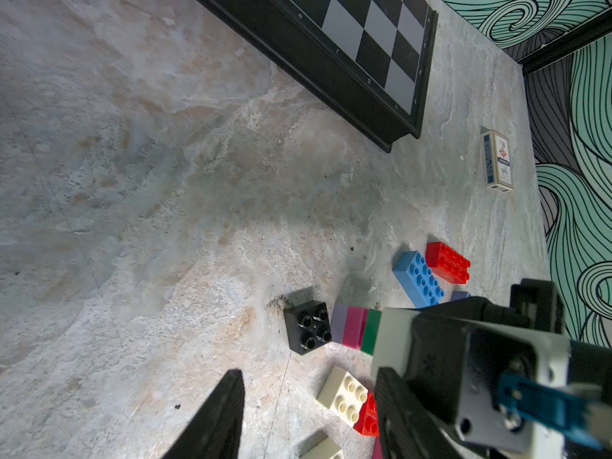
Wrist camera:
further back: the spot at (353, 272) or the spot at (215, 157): The spot at (353, 272).
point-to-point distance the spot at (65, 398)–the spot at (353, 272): 9 in.
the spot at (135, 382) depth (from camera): 6 in.
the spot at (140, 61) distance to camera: 7 in.
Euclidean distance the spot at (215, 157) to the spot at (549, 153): 30 in.
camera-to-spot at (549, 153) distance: 24 in.
